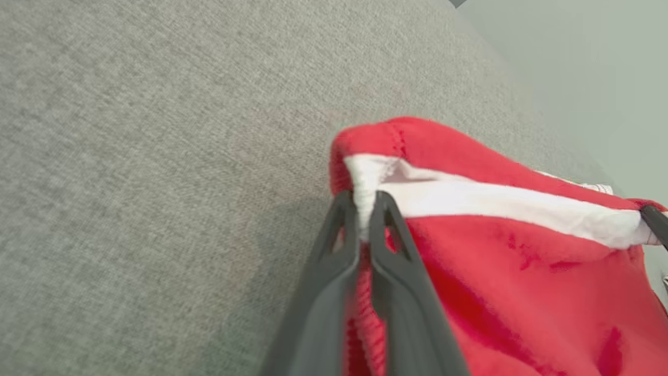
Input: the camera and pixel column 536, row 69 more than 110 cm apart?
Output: no
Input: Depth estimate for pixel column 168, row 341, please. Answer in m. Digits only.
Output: 0.103
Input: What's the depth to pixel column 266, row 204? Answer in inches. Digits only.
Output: 5.2
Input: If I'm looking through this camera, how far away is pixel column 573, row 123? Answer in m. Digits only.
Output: 0.713
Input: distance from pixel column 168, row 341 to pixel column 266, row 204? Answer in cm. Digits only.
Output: 4.9
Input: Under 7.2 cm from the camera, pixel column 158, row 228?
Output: no
